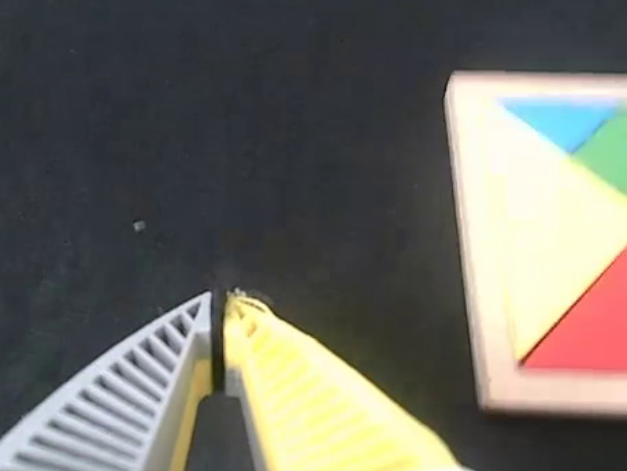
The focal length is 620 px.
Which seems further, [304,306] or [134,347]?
[304,306]

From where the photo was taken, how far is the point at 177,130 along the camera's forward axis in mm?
227

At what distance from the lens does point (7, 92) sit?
0.229 m

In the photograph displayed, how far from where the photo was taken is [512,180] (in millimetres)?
223

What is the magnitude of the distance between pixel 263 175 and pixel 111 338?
0.249 ft

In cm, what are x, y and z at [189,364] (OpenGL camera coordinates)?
(-2.2, -2.3, -10.8)

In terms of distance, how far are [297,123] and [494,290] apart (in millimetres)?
90

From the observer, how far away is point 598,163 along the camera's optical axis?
0.229 metres

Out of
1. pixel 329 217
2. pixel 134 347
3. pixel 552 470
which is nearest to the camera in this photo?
pixel 134 347

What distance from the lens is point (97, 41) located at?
242 mm

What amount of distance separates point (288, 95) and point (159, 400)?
6.40 inches

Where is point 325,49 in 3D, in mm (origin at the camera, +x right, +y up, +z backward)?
(5, 74, -247)

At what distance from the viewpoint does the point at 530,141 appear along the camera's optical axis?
230 mm

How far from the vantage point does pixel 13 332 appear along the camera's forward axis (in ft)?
0.625

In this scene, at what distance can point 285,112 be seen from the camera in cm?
23.3

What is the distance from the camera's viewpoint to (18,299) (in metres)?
0.195

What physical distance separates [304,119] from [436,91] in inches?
2.04

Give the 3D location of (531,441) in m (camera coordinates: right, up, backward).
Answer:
(0.062, -0.059, -0.191)

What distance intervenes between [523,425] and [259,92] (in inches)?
5.65

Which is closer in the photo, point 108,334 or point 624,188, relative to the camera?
point 108,334

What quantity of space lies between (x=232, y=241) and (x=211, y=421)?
58 mm

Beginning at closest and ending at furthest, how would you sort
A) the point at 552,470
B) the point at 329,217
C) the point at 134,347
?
the point at 134,347 → the point at 552,470 → the point at 329,217

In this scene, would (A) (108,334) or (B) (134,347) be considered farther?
(A) (108,334)
